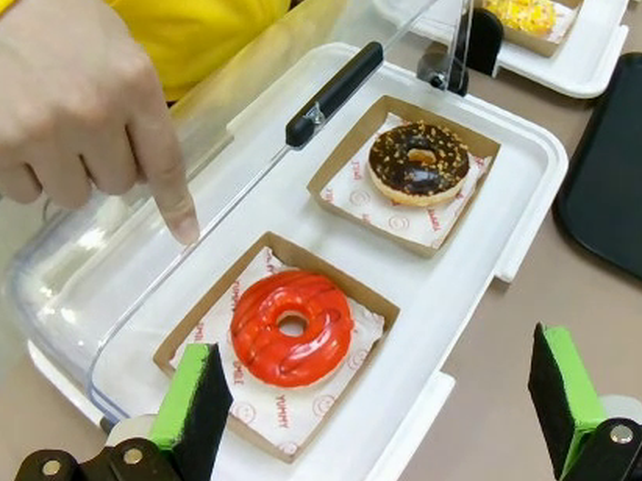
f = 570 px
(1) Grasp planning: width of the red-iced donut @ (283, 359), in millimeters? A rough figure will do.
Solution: 88 mm
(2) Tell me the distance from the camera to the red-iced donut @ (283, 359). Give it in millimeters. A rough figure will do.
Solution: 384 mm
